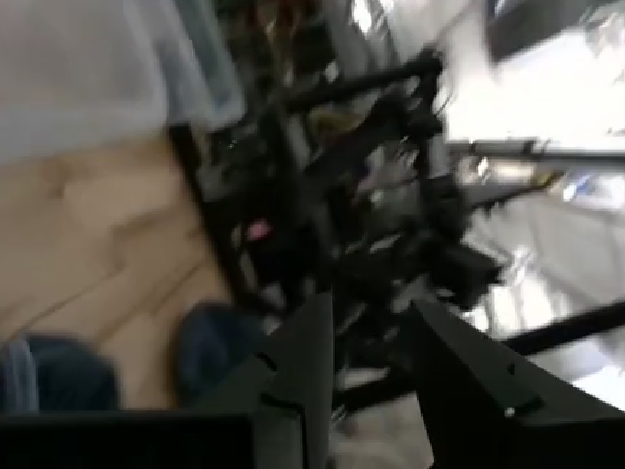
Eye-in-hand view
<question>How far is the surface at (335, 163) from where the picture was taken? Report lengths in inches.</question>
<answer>Maybe 27 in.</answer>
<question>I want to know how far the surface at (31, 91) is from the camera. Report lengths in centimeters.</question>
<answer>Depth: 31 cm.</answer>
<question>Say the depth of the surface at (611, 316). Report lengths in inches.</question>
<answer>It's about 29 in away.</answer>
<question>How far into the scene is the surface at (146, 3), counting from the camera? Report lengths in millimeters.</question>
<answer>The depth is 367 mm.</answer>
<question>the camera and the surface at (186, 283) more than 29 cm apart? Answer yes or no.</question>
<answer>Yes</answer>
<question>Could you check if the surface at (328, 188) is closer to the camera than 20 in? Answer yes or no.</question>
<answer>No</answer>
